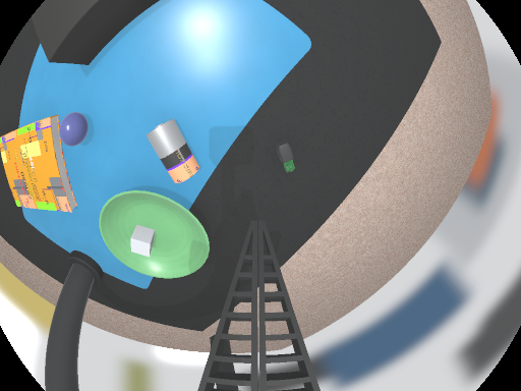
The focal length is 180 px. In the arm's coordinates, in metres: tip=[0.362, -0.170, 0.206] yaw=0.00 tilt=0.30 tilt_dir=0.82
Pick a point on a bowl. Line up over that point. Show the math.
Bowl: at (170, 234)
Where the gripper would land: (240, 166)
Error right in the picture ≈ -0.111 m
Error up in the picture ≈ -0.091 m
Picture right, in the arm's axes = (cos(yaw), sin(yaw)) = (cos(0.00), sin(0.00)) = (1.000, 0.000)
Picture up, in the arm's axes = (-sin(yaw), cos(yaw)) = (0.000, 1.000)
Move = error right × picture right + error up × picture up = -0.111 × (1.000, 0.000) + (-0.091) × (0.000, 1.000) = (-0.111, -0.091) m
Goal = tip + move = (0.362, -0.170) + (-0.111, -0.091) = (0.251, -0.261) m
Distance to move = √((-0.111)² + (-0.091)²) = 0.144 m
Lined up already (within 0.02 m)? 0.144 ≥ 0.02, so no
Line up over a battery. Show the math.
Battery: at (173, 151)
Where the gripper would land: (240, 166)
Error right in the picture ≈ -0.067 m
Error up in the picture ≈ 0.037 m
Picture right, in the arm's axes = (cos(yaw), sin(yaw)) = (cos(0.00), sin(0.00)) = (1.000, 0.000)
Picture up, in the arm's axes = (-sin(yaw), cos(yaw)) = (0.000, 1.000)
Move = error right × picture right + error up × picture up = -0.067 × (1.000, 0.000) + 0.037 × (0.000, 1.000) = (-0.067, 0.037) m
Goal = tip + move = (0.362, -0.170) + (-0.067, 0.037) = (0.295, -0.133) m
Distance to move = √((-0.067)² + 0.037²) = 0.077 m
Lined up already (within 0.02 m)? 0.077 ≥ 0.02, so no
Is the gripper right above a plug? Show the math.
Plug: at (285, 156)
Where the gripper would land: (240, 166)
Error right in the picture ≈ 0.052 m
Error up in the picture ≈ 0.013 m
Picture right, in the arm's axes = (cos(yaw), sin(yaw)) = (cos(0.00), sin(0.00)) = (1.000, 0.000)
Picture up, in the arm's axes = (-sin(yaw), cos(yaw)) = (0.000, 1.000)
Move = error right × picture right + error up × picture up = 0.052 × (1.000, 0.000) + 0.013 × (0.000, 1.000) = (0.052, 0.013) m
Goal = tip + move = (0.362, -0.170) + (0.052, 0.013) = (0.414, -0.157) m
Distance to move = √(0.052² + 0.013²) = 0.054 m
Lined up (within 0.02 m)? 0.054 ≥ 0.02, so no
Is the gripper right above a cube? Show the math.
Cube: at (142, 240)
Where the gripper would land: (240, 166)
Error right in the picture ≈ -0.142 m
Error up in the picture ≈ -0.074 m
Picture right, in the arm's axes = (cos(yaw), sin(yaw)) = (cos(0.00), sin(0.00)) = (1.000, 0.000)
Picture up, in the arm's axes = (-sin(yaw), cos(yaw)) = (0.000, 1.000)
Move = error right × picture right + error up × picture up = -0.142 × (1.000, 0.000) + (-0.074) × (0.000, 1.000) = (-0.142, -0.074) m
Goal = tip + move = (0.362, -0.170) + (-0.142, -0.074) = (0.220, -0.244) m
Distance to move = √((-0.142)² + (-0.074)²) = 0.160 m
Lined up (within 0.02 m)? 0.160 ≥ 0.02, so no
